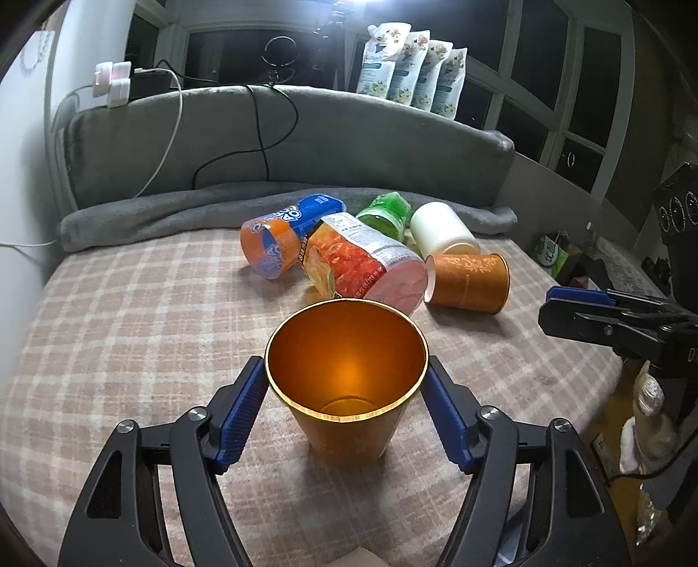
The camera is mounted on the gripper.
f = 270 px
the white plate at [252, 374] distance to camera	white plate not visible
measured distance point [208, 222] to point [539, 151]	2.071 metres
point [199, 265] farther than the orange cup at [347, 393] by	0.109 metres
